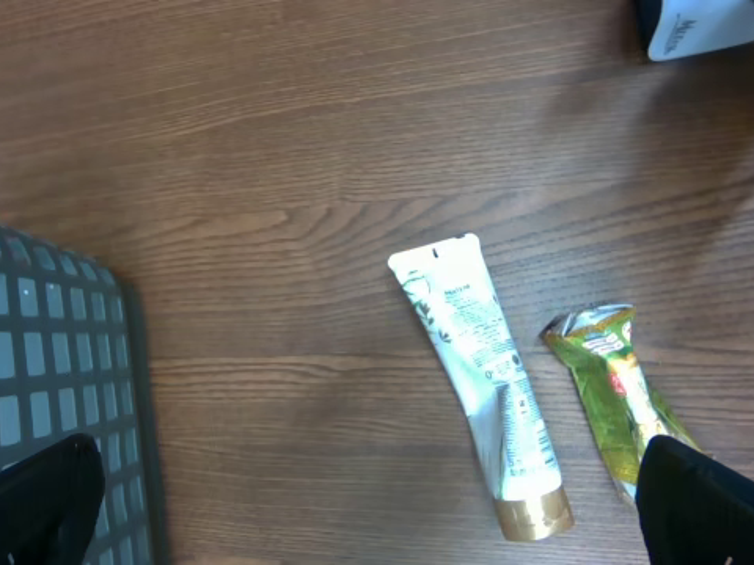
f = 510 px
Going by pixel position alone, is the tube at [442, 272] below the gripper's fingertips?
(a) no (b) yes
a

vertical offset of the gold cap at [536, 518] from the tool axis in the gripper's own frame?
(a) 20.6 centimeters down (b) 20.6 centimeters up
a

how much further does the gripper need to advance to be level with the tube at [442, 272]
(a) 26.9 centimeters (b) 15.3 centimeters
a

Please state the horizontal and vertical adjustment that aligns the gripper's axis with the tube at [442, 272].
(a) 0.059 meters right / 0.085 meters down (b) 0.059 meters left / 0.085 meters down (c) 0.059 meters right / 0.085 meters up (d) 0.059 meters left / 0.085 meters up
a

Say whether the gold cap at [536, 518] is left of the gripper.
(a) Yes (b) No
b

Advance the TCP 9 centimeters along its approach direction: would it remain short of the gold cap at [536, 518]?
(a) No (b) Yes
b

